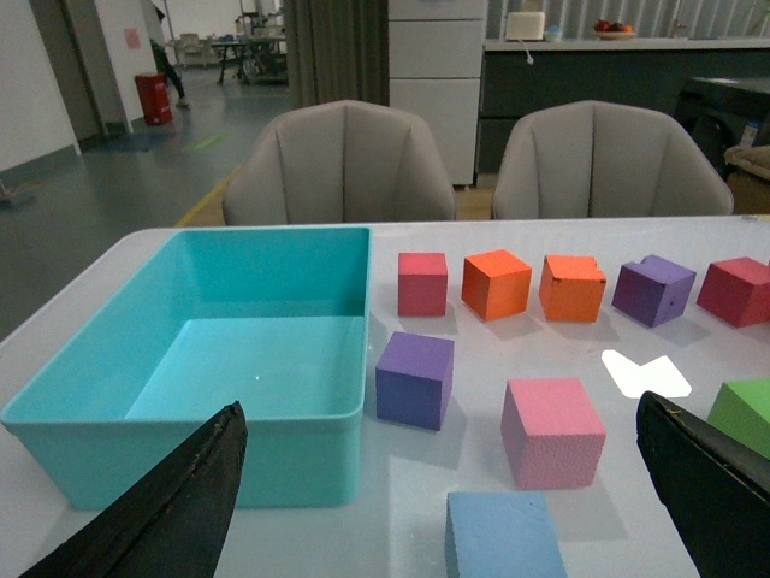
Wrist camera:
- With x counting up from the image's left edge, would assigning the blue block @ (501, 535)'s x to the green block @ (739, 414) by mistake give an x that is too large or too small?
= too small
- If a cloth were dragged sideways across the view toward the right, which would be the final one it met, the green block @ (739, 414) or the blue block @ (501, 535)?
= the green block
